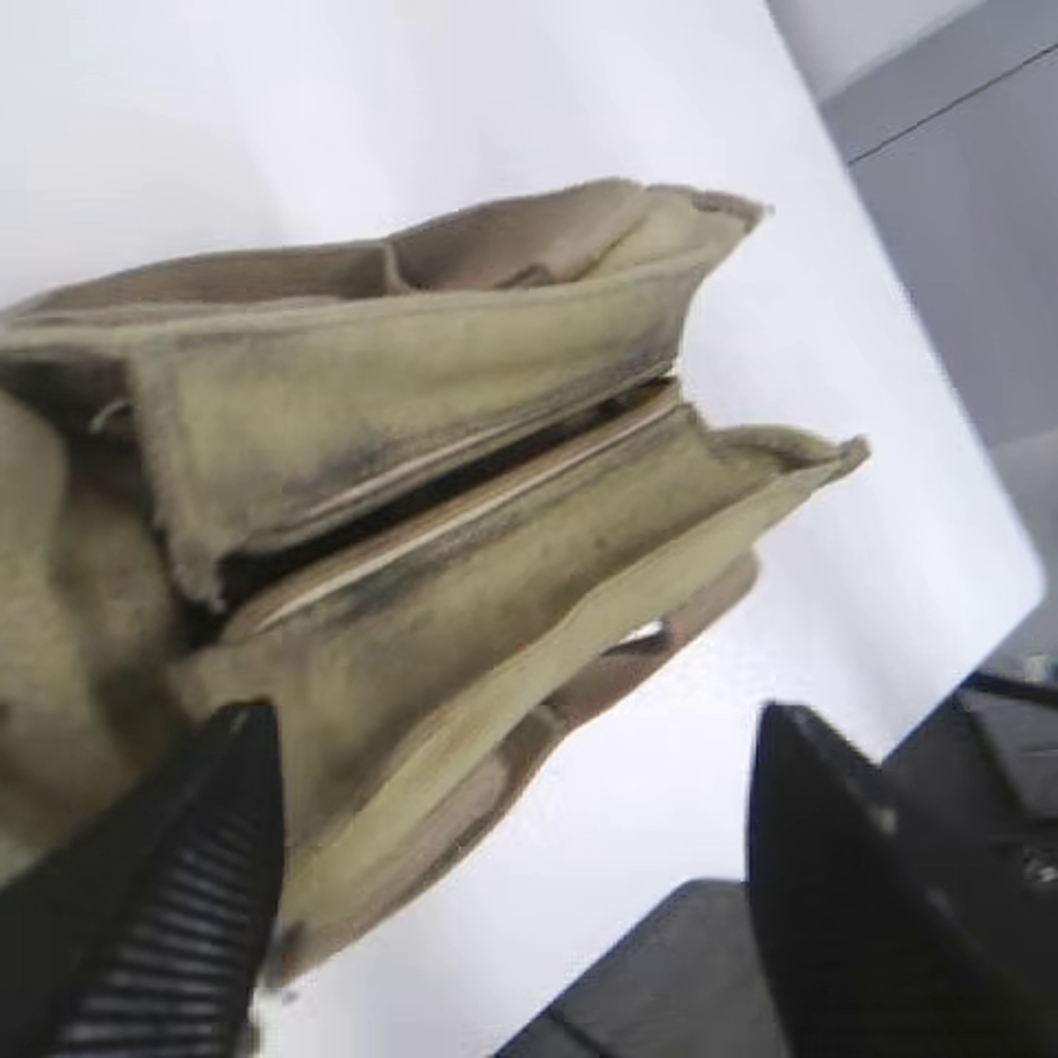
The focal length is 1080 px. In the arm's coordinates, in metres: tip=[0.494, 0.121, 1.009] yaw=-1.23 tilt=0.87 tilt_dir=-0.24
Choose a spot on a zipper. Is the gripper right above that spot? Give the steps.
Zipper: at (455, 510)
Where the gripper would land: (315, 821)
Error right in the picture: about 0.030 m
Error up in the picture: about 0.057 m
Picture right, in the arm's axes = (cos(yaw), sin(yaw)) = (cos(-1.23), sin(-1.23)) = (0.334, -0.942)
Picture up, in the arm's axes = (-sin(yaw), cos(yaw)) = (0.942, 0.334)
Move = error right * picture right + error up * picture up = 0.030 * (0.334, -0.942) + 0.057 * (0.942, 0.334) = (0.064, -0.009) m
New position = tip + move = (0.494, 0.121) + (0.064, -0.009) = (0.558, 0.112) m
Length of the move = sqrt(0.064^2 + (-0.009)^2) = 0.065 m
Lined up (within 0.02 m)? 0.065 >= 0.02, so no
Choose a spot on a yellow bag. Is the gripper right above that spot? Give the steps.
Yellow bag: at (408, 397)
Where the gripper would land: (315, 821)
Error right in the picture: about 0.013 m
Error up in the picture: about 0.073 m
Picture right, in the arm's axes = (cos(yaw), sin(yaw)) = (cos(-1.23), sin(-1.23)) = (0.334, -0.942)
Picture up, in the arm's axes = (-sin(yaw), cos(yaw)) = (0.942, 0.334)
Move = error right * picture right + error up * picture up = 0.013 * (0.334, -0.942) + 0.073 * (0.942, 0.334) = (0.073, 0.012) m
New position = tip + move = (0.494, 0.121) + (0.073, 0.012) = (0.567, 0.133) m
Length of the move = sqrt(0.073^2 + 0.012^2) = 0.074 m
Lined up (within 0.02 m)? 0.074 >= 0.02, so no
